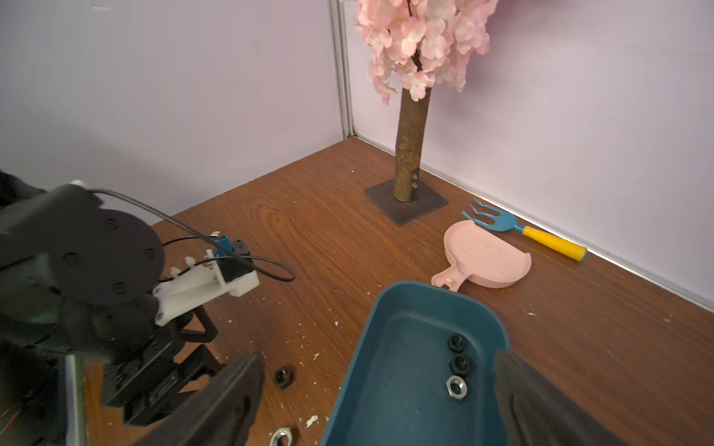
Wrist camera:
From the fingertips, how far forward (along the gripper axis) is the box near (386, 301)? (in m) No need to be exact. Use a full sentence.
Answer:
Only counting the approach direction, the box near (386, 301) is forward of the fingertip plane by 0.21 m.
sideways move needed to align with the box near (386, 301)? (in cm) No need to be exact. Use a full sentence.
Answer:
Taken left-right from the claw, the box near (386, 301) is located 2 cm to the right.
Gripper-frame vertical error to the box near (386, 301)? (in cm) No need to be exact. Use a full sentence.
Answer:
In the tool frame, the vertical correction needed to align with the box near (386, 301) is 16 cm down.
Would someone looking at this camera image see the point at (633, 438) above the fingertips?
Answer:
No.
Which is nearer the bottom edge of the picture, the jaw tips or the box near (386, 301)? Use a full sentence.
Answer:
The jaw tips are closer to the bottom edge than the box near (386, 301).
